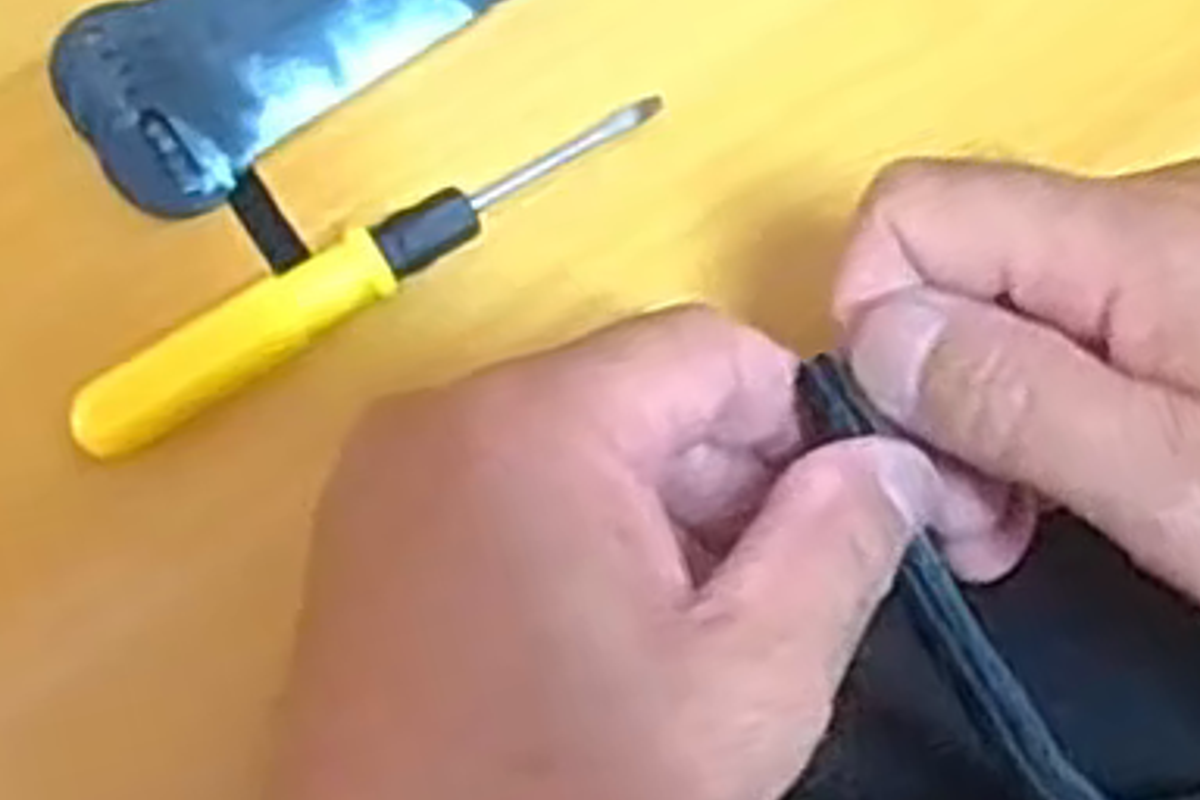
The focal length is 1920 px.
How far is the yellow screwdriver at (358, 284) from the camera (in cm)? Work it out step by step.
Edges: (74, 445), (645, 97)
Physical size across the view ≈ 13.3 cm
Apparent size = sqrt((645 - 74)^2 + (445 - 97)^2) = 669 px
Depth = focal length * physical size / apparent size = 1920 * 13.3 / 669 = 38.2 cm
